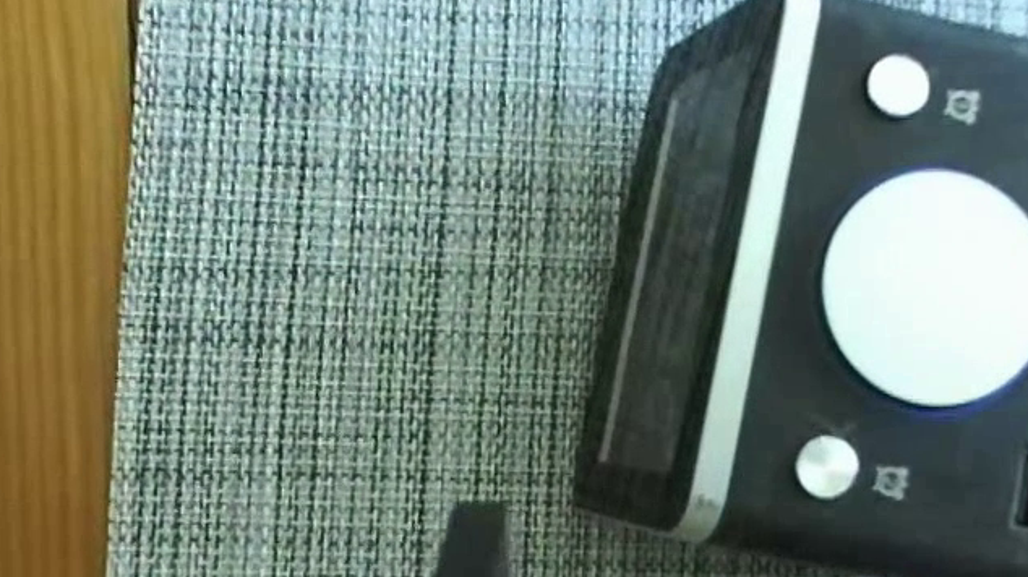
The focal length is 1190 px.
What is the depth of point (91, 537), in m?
0.252
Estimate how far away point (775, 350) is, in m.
0.201
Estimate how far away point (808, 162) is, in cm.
20.2
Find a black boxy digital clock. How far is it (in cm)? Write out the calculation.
Position in the image: (861, 287)
Endpoints: (816, 561), (923, 14)
Size in pixels = sqrt((923 - 816)^2 + (561 - 14)^2) = 557 px
Physical size: about 9.6 cm
Distance from the camera = focal length * physical size / size in pixels = 1190 * 9.6 / 557 = 20.5 cm
